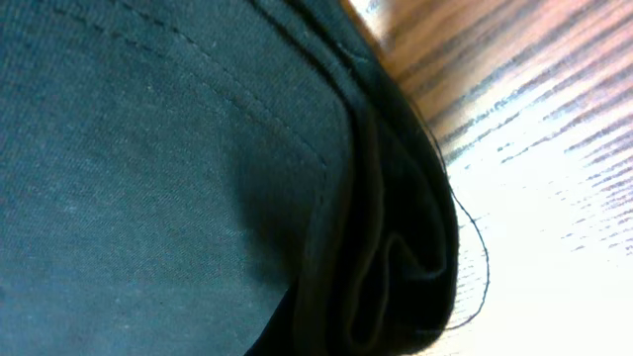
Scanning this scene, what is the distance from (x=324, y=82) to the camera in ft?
0.220

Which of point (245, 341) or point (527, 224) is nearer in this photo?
point (527, 224)

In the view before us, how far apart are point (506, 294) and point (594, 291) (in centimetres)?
2.2

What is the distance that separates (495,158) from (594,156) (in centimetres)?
2.0

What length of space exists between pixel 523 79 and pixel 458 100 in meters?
0.012

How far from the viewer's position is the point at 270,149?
76 millimetres

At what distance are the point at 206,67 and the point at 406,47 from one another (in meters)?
0.041

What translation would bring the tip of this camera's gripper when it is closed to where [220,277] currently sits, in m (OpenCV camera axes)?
(-0.030, -0.003, 0.007)

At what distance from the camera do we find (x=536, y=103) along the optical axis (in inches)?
2.52

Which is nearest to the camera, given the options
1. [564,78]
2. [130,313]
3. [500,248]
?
[564,78]

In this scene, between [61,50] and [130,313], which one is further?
[130,313]

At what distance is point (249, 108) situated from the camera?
0.234ft

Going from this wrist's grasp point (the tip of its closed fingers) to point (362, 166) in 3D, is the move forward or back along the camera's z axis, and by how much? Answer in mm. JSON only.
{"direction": "back", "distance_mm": 22}

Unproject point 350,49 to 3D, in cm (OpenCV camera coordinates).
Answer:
(0.7, -2.5, 6.4)

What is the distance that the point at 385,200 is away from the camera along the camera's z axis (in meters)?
0.077

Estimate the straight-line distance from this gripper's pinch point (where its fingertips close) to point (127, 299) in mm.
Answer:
70

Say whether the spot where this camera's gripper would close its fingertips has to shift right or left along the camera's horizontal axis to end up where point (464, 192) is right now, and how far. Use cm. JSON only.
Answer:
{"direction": "right", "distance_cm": 3.7}

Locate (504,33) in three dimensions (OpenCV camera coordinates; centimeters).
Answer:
(3.5, -2.6, 5.8)

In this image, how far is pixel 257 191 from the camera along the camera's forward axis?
0.272ft

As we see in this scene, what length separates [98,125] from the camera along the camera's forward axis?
2.98 inches

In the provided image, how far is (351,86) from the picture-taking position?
6.7cm

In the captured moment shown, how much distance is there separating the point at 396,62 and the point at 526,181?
42 mm

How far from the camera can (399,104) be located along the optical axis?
6.8cm

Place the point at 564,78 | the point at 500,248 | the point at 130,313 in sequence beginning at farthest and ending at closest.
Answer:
1. the point at 130,313
2. the point at 500,248
3. the point at 564,78

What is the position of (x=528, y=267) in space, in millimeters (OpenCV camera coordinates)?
(59, 25, 88)

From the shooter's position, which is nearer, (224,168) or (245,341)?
(224,168)

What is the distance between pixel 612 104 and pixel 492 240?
4.0cm
